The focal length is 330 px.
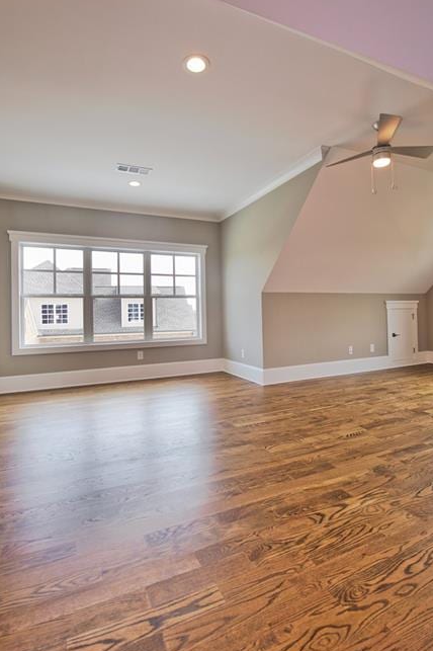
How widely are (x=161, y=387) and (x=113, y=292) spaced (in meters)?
1.78

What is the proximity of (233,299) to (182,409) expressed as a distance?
8.06ft

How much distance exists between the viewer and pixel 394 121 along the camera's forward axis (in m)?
2.66

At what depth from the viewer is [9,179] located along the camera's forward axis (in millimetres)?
4246

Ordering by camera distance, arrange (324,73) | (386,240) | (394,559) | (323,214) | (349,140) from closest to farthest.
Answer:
(394,559)
(324,73)
(349,140)
(323,214)
(386,240)

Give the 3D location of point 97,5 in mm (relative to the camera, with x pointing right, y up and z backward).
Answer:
(-668, 1802, -1817)

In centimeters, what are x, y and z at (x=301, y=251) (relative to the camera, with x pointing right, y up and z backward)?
(120, 103, -453)

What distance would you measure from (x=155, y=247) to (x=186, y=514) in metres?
4.53

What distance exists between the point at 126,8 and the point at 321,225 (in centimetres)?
314

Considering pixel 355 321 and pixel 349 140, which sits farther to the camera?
pixel 355 321

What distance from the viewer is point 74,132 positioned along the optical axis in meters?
3.14

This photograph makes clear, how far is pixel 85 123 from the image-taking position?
2979 millimetres

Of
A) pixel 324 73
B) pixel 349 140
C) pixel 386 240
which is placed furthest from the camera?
pixel 386 240

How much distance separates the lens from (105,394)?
4.60m

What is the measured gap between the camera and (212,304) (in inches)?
238

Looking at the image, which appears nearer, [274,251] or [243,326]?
[274,251]

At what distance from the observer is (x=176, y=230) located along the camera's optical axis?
573 cm

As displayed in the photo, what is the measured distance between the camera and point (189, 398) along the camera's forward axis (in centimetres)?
427

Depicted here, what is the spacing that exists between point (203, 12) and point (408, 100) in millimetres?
1840

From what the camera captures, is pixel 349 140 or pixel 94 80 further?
pixel 349 140

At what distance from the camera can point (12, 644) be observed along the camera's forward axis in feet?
3.83

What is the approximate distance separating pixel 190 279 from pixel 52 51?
403cm

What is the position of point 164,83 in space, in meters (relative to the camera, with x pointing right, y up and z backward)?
(-0.39, 1.83, -2.44)
